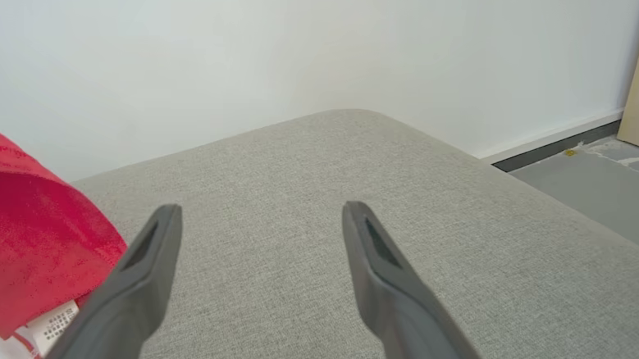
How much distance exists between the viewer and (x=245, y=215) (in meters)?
0.33

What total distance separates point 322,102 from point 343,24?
0.14 meters

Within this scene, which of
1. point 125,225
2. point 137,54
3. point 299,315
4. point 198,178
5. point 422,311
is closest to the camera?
point 422,311

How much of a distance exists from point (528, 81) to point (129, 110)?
0.81 m

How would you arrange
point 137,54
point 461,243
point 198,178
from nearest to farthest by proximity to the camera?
point 461,243, point 198,178, point 137,54

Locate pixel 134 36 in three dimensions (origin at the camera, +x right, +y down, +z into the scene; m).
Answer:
(-0.268, -0.208, 0.555)

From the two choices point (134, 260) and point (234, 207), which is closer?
point (134, 260)

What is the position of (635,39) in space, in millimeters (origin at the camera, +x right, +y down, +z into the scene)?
(730, -325, 987)

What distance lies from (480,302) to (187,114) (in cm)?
52.4

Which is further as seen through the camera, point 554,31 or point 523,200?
point 554,31

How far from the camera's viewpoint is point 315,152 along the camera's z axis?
427mm

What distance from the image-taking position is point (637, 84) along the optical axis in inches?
39.86

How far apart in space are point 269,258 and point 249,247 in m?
0.02

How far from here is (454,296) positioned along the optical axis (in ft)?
0.82

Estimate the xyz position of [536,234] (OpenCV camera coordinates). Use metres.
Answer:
(0.150, 0.038, 0.297)

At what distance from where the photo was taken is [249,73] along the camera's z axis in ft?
2.13

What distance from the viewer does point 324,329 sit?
0.23 meters

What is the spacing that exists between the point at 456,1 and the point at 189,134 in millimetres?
534

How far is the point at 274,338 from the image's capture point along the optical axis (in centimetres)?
23.2

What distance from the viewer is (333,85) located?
0.72m

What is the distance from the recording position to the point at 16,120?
533 mm

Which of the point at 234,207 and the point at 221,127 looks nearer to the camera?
the point at 234,207

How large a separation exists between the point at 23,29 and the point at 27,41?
0.054 feet
